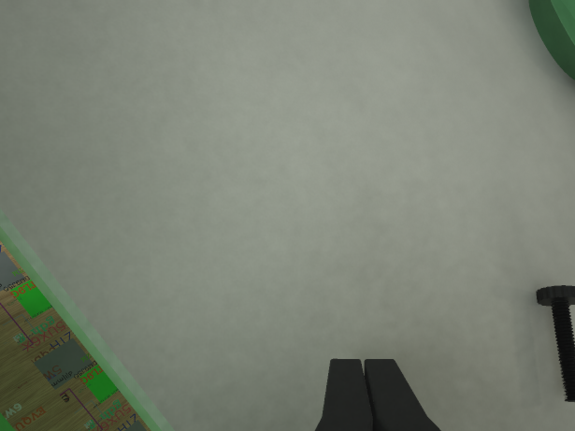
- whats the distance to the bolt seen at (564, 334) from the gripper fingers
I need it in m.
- 0.129 m.
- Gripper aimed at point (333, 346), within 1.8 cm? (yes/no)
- Yes
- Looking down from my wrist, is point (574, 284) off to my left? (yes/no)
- No
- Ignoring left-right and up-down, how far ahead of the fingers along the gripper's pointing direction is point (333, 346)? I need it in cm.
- I'd say 2.1 cm.
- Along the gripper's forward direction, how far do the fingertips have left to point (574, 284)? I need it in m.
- About 0.122 m along the axis.
